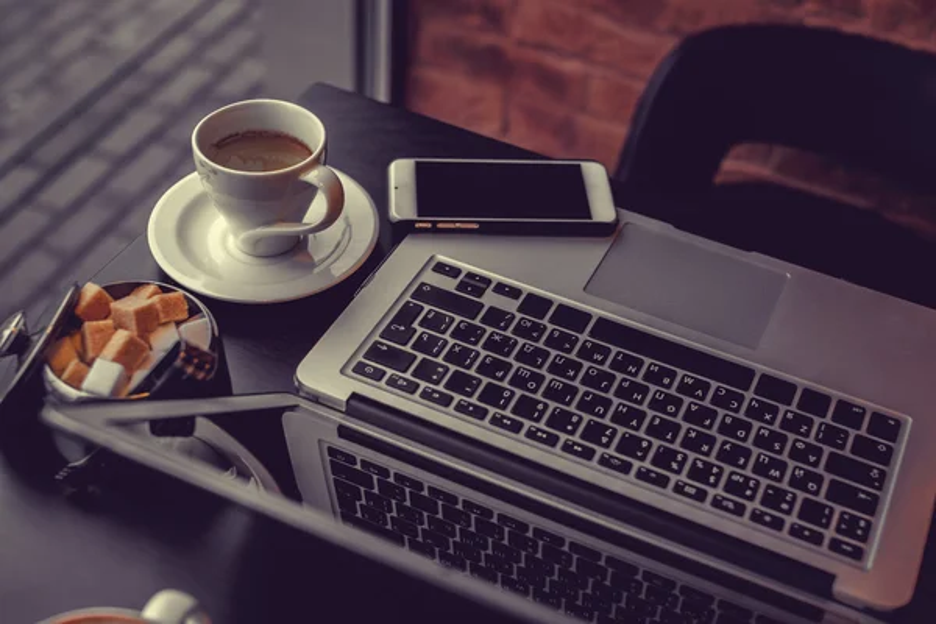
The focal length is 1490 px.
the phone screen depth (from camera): 0.877 m
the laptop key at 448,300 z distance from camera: 0.810 m
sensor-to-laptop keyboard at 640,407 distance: 0.765 m
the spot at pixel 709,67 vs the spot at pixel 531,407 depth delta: 0.250 m
